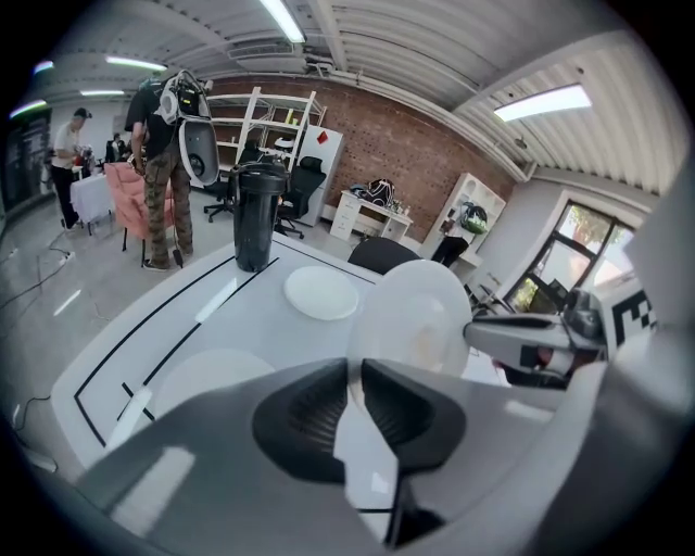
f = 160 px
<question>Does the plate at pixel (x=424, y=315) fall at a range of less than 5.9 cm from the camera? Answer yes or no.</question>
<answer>No.</answer>
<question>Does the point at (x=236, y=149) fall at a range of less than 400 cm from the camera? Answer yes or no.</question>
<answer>Yes.</answer>
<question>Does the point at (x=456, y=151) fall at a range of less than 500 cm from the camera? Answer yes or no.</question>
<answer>Yes.</answer>
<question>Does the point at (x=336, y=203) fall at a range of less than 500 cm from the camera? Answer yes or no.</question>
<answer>Yes.</answer>
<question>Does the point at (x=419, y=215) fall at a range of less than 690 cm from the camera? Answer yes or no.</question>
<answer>Yes.</answer>
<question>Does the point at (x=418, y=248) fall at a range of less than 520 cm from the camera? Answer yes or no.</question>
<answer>Yes.</answer>
